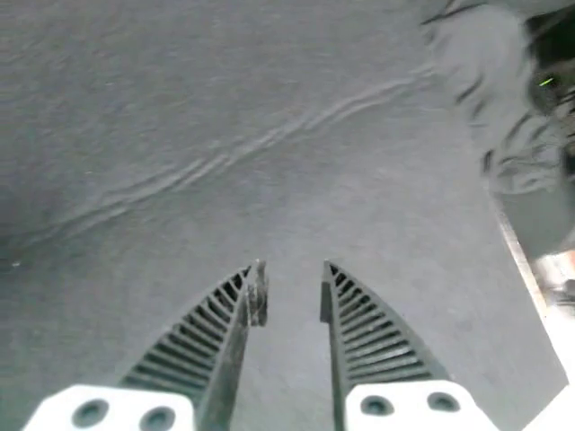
Is the distance from the camera to the surface at 402,129 smaller than the distance from the camera to the surface at 121,197? (yes/no)
=> No
Report the depth value at the surface at 176,395. In centimetres, please. No need to be exact. Leave out the unit.
=> 8
What's nearer the camera in this picture, the surface at 413,415 or the surface at 209,238?
=> surface at 413,415
How far does the camera sit from the surface at 117,69, in centimetres? No need to be exact. Leave out the unit.
=> 26
What's the as-the-crow-flies distance from the surface at 402,129 to the surface at 121,197, in centimetres? No need to be exact. Leave out the unit.
=> 22
Range to the surface at 186,328, in centimetres? No need to be exact. Leave out the unit.
=> 10
